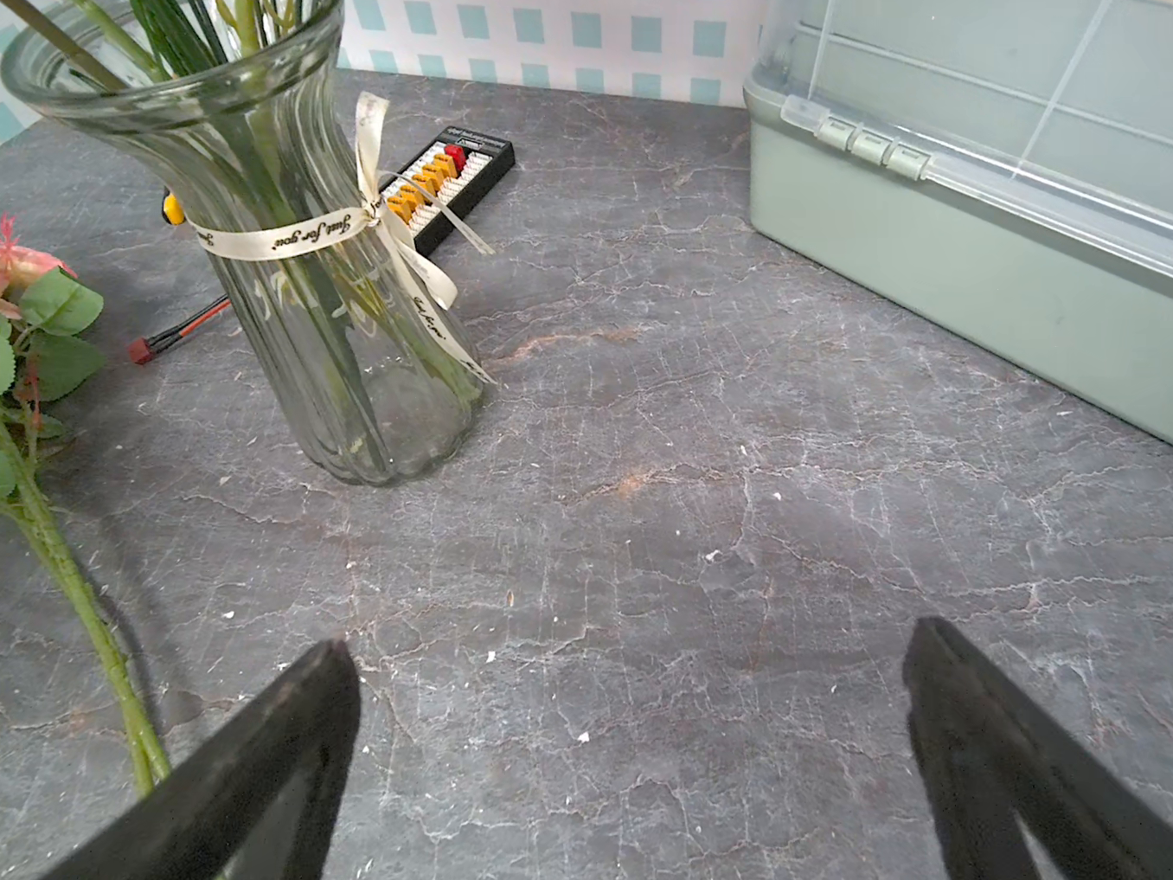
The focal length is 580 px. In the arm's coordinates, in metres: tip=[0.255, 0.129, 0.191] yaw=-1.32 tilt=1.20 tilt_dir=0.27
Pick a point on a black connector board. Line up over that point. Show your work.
Black connector board: at (445, 183)
Where the gripper would land: (645, 823)
Error right in the image ≈ -0.152 m
Error up in the image ≈ 0.379 m
Image right, in the arm's axes = (cos(yaw), sin(yaw)) = (cos(-1.32), sin(-1.32)) = (0.248, -0.969)
Image up, in the arm's axes = (-sin(yaw), cos(yaw)) = (0.969, 0.248)
Move = error right * image right + error up * image up = -0.152 * (0.248, -0.969) + 0.379 * (0.969, 0.248) = (0.330, 0.241) m
Goal = tip + move = (0.255, 0.129) + (0.330, 0.241) = (0.585, 0.370) m
Length of the move = sqrt(0.330^2 + 0.241^2) = 0.409 m
Lined up to begin with (within 0.02 m)? 0.409 >= 0.02, so no
